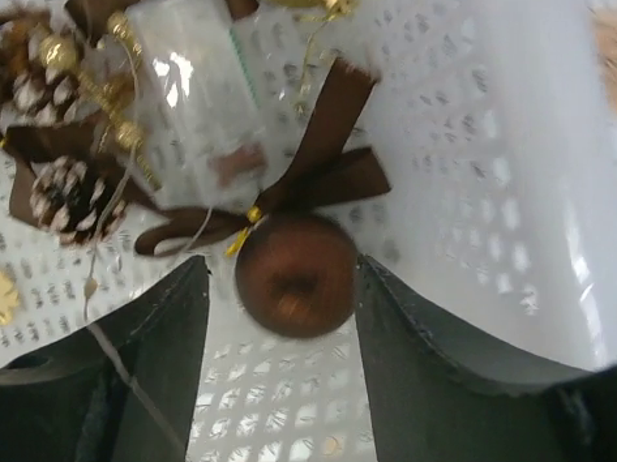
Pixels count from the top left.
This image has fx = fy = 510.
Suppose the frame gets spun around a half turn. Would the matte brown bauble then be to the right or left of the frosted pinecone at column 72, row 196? left
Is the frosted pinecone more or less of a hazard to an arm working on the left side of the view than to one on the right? more
